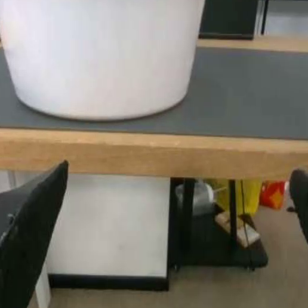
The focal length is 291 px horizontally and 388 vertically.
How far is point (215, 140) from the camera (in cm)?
26.1
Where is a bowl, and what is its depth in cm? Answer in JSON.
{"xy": [99, 41], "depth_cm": 23.7}
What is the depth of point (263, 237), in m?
1.504
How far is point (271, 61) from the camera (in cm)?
51.3
